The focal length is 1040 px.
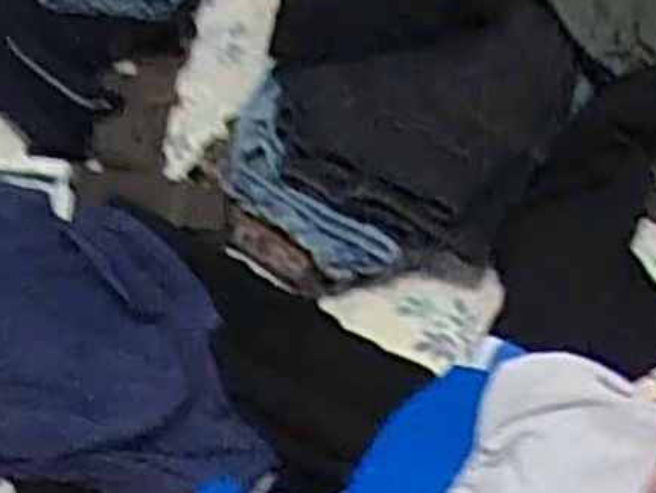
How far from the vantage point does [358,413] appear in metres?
0.796

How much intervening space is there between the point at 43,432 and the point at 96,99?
35.5 centimetres

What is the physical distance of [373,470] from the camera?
658 mm

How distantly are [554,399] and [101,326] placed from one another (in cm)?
36.1

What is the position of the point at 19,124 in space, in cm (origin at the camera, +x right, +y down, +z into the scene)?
(-29.2, -11.7, 95.1)

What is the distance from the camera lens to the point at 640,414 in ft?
1.978

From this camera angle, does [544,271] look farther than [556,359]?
Yes

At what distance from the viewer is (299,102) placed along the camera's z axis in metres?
0.902

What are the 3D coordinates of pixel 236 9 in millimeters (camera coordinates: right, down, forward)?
(-96, -246, 1080)

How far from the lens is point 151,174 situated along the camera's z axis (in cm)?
93.2

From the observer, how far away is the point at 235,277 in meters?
0.871

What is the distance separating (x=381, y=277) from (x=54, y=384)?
0.294 meters

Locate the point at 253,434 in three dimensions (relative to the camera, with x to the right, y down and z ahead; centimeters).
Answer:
(-5.6, 14.0, 77.4)

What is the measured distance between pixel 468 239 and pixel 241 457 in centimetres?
27.1

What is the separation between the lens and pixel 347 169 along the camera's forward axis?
0.864 metres

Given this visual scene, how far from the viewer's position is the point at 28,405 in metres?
0.768

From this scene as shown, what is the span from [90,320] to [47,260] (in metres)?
0.069

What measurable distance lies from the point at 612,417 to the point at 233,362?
30.0 centimetres

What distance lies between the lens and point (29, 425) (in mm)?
760
